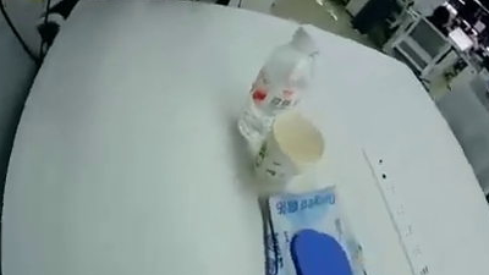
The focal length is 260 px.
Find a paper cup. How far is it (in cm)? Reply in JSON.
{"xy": [292, 147], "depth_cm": 28.1}
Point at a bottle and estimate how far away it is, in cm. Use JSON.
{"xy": [285, 76], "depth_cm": 27.0}
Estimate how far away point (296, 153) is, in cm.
27.8
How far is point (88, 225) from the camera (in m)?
0.218
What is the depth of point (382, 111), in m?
0.584
